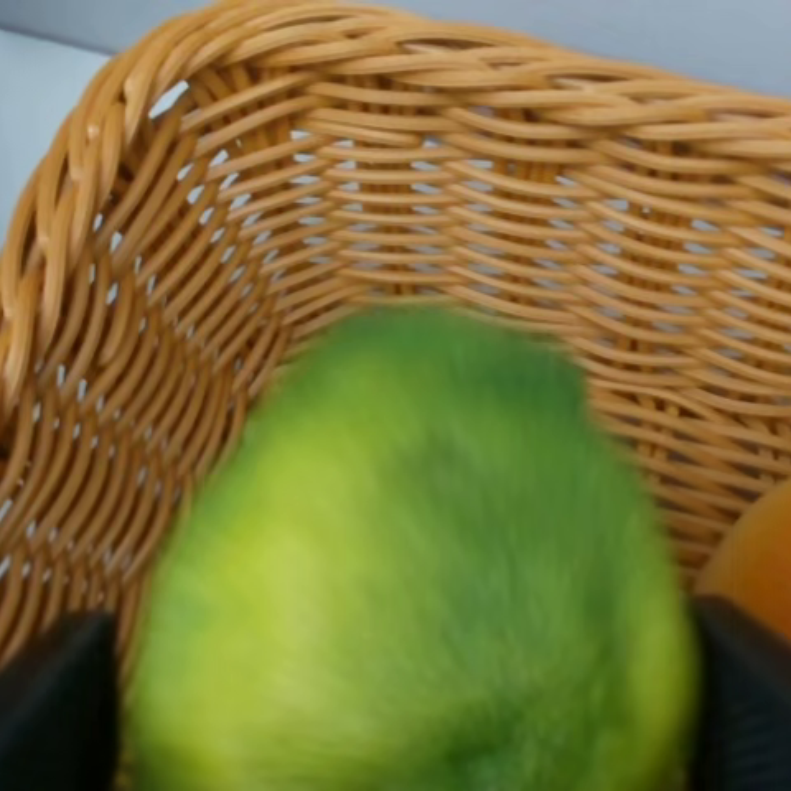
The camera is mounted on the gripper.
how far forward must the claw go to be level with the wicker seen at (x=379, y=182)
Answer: 0.097 metres.
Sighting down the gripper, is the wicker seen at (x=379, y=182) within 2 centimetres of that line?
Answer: No.
